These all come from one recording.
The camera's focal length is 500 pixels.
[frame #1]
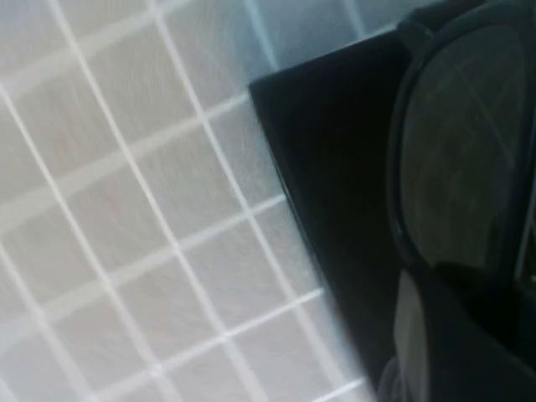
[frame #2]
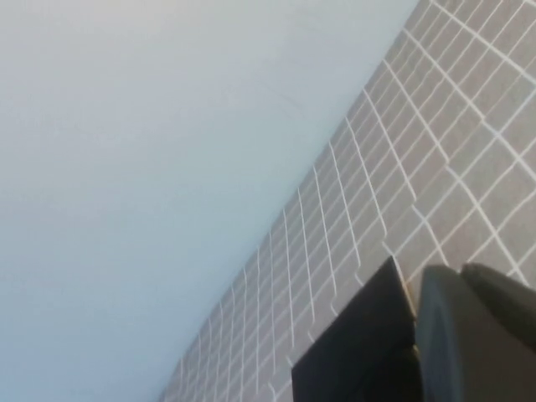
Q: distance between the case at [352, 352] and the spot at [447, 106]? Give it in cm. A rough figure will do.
~30 centimeters
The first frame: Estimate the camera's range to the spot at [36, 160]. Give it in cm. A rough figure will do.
~26 centimeters
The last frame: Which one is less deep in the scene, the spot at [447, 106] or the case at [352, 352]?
the case at [352, 352]
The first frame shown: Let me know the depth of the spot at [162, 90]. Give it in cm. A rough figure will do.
~25 centimeters
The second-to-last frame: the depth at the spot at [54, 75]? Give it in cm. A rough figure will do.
~26 centimeters
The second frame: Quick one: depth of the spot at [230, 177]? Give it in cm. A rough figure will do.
~86 centimeters
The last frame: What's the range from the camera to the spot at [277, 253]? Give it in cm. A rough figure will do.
~85 centimeters
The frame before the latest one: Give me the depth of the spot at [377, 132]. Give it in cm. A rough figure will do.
~24 centimeters
